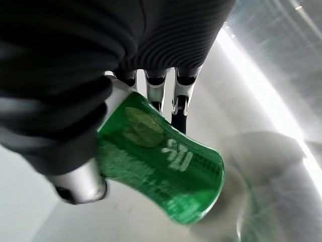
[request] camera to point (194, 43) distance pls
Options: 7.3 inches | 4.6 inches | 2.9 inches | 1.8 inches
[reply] 2.9 inches
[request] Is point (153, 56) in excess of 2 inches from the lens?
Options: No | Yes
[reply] Yes
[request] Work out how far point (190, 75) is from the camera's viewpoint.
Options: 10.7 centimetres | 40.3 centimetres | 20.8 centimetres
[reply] 10.7 centimetres
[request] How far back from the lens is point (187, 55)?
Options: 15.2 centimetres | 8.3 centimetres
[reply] 8.3 centimetres
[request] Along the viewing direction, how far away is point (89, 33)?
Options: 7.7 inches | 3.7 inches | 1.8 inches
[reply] 1.8 inches
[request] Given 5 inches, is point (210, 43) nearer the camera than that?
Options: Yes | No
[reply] Yes
